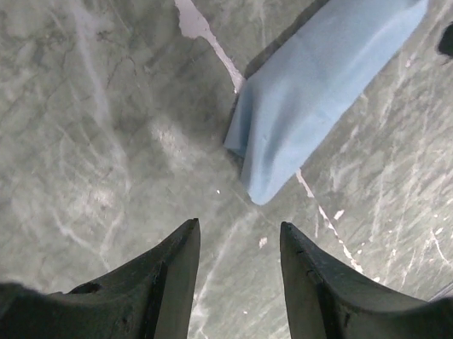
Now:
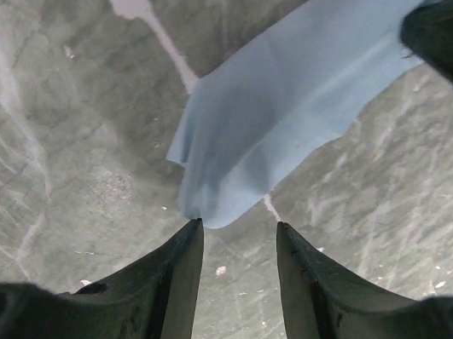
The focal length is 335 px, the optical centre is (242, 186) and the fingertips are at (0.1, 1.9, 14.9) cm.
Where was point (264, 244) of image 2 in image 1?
[297, 212]
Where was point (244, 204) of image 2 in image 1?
[282, 179]
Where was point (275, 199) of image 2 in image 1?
[304, 172]
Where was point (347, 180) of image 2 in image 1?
[360, 148]
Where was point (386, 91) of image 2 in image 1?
[385, 69]
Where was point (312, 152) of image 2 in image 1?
[332, 127]
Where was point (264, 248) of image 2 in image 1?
[297, 216]
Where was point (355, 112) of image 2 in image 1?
[362, 89]
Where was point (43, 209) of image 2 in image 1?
[123, 206]
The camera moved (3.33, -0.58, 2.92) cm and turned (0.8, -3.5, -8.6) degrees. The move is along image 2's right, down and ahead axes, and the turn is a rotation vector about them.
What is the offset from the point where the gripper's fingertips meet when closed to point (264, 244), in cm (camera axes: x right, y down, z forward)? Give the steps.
Match in image 1: (297, 212)
Lens distortion: small
Corrected for the turn = (297, 212) rotated by (-0.8, 3.5, 8.6) degrees = (313, 227)
Parallax in x = 313 - 264 = 49 px
Pixels from centre = 313 - 242 = 71 px
Depth = (focal length * move right - pixels from centre * move ahead) / parallax = (335 * 3.33 - 71 * 2.92) / 49 = (1115.55 - 207.32) / 49 = 908.23 / 49 = 18.5 cm
Right of the camera = (x - centre x) * depth / focal length = (264 - 242) * 18.5 / 335 = 1.2 cm
Down from the camera = (y - centre y) * depth / focal length = (244 - 186) * 18.5 / 335 = 3.2 cm
From the fingertips = (right, down, depth) - fingertips = (1.2, 3.2, 18.5) - (0.1, 1.9, 14.9) = (1.1, 1.3, 3.6) cm
Is that point where the fingertips would close? no
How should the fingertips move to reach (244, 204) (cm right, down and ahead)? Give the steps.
Match in image 1: (282, 179)
Lens distortion: small
Corrected for the turn = (282, 179) rotated by (-0.8, 3.5, 8.6) degrees = (303, 191)
Parallax in x = 303 - 244 = 59 px
Pixels from centre = 303 - 242 = 61 px
Depth = (focal length * move right - pixels from centre * move ahead) / parallax = (335 * 3.33 - 61 * 2.92) / 59 = (1115.55 - 178.12) / 59 = 937.43 / 59 = 15.9 cm
Right of the camera = (x - centre x) * depth / focal length = (244 - 242) * 15.9 / 335 = 0.1 cm
Down from the camera = (y - centre y) * depth / focal length = (204 - 186) * 15.9 / 335 = 0.9 cm
From the fingertips = (right, down, depth) - fingertips = (0.1, 0.9, 15.9) - (0.1, 1.9, 14.9) = (0.0, -1.0, 1.0) cm
Is that point where the fingertips would close? maybe
